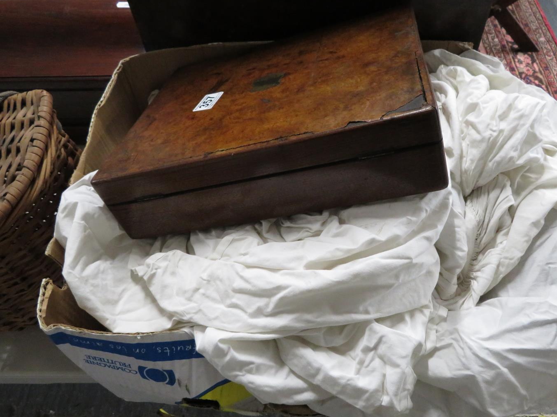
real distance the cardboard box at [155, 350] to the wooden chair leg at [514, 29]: 990 mm
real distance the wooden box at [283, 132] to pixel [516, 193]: 267 mm
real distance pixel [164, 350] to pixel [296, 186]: 207 mm
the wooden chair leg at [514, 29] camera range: 1219 mm
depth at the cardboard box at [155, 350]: 584 mm
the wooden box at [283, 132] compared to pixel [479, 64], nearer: The wooden box at [283, 132]
